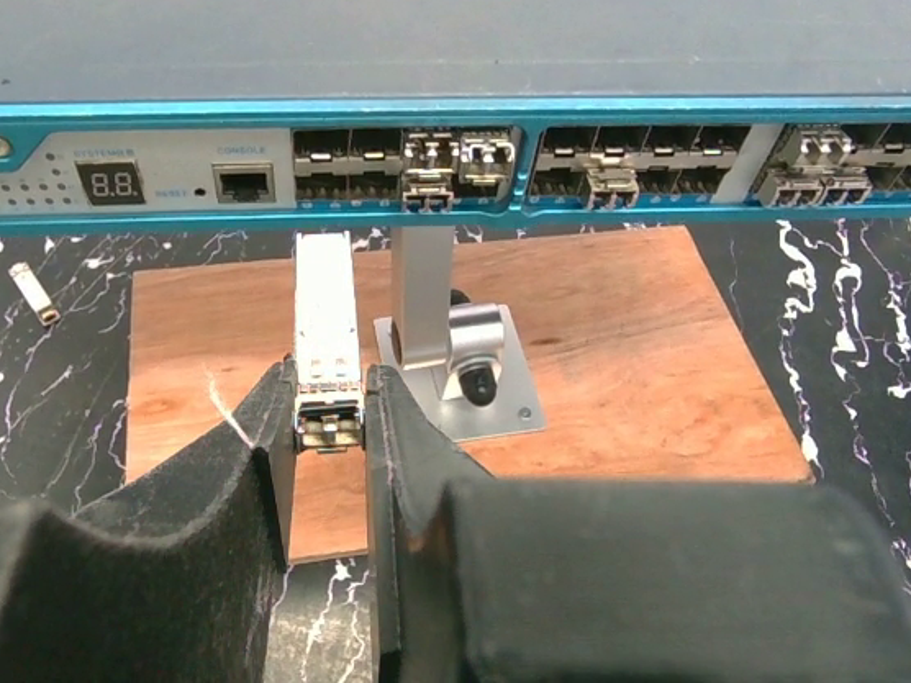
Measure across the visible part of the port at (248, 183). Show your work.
True size ≈ 1.5 cm
Edge pixels: (215, 183), (271, 183)
Apparent size = 271 - 215 = 56 px
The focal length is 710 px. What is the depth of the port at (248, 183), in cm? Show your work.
Depth = focal length · true size / apparent size = 710 · 1.5 / 56 = 19.0 cm
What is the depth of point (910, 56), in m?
0.197
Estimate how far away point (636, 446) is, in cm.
46.6
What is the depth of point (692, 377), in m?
0.497
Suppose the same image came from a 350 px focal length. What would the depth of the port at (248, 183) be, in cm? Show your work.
Depth = focal length · true size / apparent size = 350 · 1.5 / 56 = 9.4 cm
